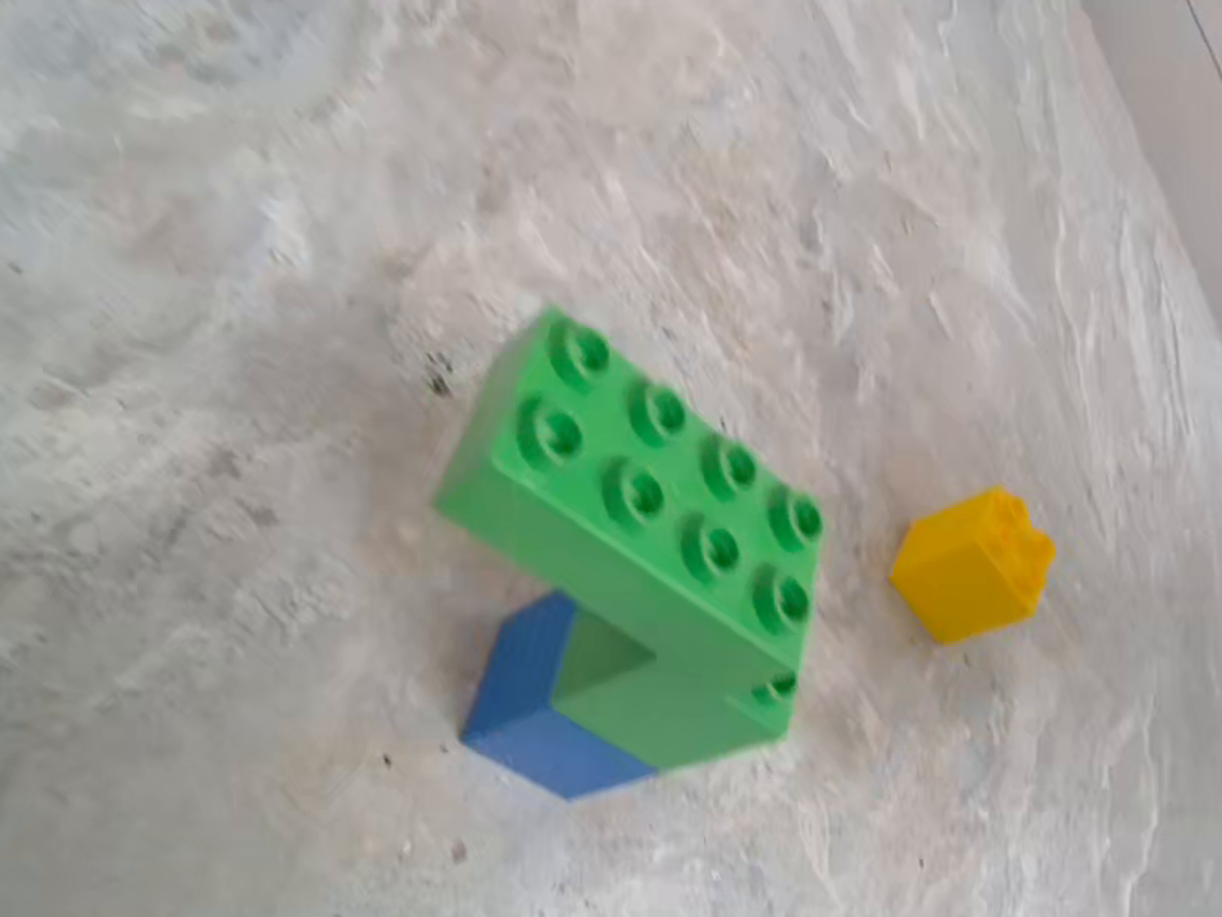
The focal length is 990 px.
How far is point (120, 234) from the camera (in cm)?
21.3
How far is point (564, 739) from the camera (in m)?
0.205
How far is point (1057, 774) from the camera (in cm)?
35.8
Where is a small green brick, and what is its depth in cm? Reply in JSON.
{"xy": [630, 505], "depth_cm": 14.8}
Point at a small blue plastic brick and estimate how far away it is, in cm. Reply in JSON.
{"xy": [551, 750], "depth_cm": 21.2}
